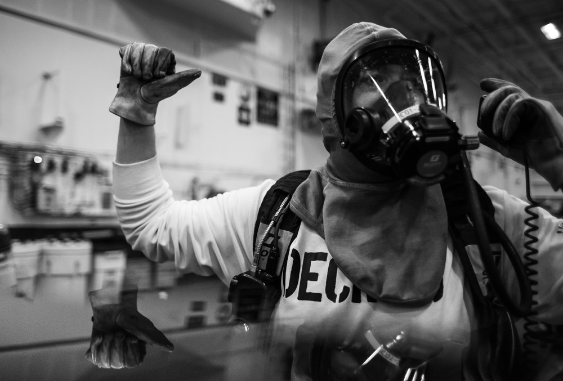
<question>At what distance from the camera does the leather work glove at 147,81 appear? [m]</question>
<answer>1.093</answer>
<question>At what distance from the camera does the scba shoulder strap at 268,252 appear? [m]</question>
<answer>1.001</answer>
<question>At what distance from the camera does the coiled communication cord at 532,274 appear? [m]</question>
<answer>0.934</answer>
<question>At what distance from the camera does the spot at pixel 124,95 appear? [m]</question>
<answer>1.105</answer>
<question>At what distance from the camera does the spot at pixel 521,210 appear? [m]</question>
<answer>0.996</answer>
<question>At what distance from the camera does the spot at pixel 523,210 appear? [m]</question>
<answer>1.003</answer>
